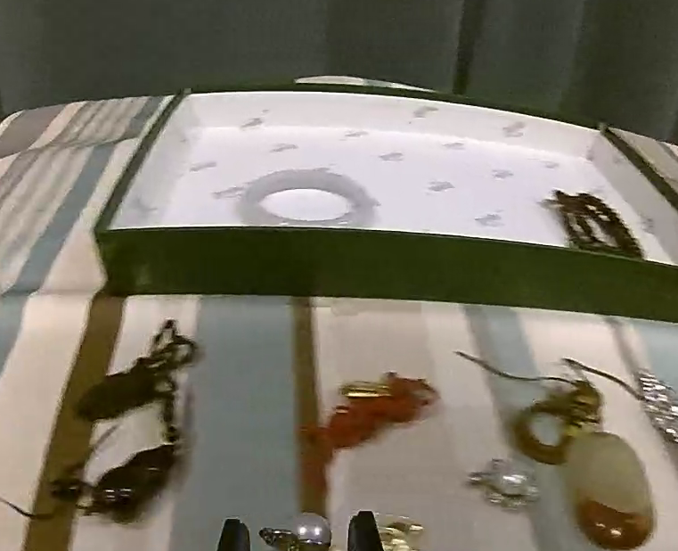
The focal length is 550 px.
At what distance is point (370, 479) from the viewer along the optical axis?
16.9 cm

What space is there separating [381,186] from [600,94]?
0.70 m

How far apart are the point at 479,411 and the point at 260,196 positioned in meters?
0.18

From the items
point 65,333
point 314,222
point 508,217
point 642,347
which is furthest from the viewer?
point 508,217

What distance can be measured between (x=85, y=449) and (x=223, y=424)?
0.166ft

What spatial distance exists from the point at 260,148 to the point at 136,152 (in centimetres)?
10.2

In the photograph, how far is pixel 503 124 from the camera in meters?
0.41

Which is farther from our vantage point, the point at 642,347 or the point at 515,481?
the point at 642,347

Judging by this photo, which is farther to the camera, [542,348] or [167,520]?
[542,348]

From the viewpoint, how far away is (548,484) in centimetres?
17.2

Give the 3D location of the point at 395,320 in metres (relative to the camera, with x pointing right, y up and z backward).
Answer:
(0.024, -0.019, -0.233)

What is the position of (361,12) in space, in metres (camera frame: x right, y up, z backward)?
(0.035, 0.361, -0.685)

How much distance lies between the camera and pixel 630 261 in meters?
0.23

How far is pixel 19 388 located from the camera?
18.8 centimetres

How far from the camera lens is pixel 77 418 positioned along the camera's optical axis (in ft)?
0.59

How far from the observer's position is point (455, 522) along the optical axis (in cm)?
15.7

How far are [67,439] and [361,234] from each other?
0.451 feet

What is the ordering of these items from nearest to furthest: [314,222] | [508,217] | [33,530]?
[33,530]
[314,222]
[508,217]

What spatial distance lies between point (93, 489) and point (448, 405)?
0.422 feet

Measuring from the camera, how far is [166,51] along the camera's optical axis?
691 mm

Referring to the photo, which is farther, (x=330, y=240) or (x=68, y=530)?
(x=330, y=240)

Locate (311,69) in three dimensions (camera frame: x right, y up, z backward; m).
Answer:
(-0.034, 0.292, -0.732)

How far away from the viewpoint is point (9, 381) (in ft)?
0.62
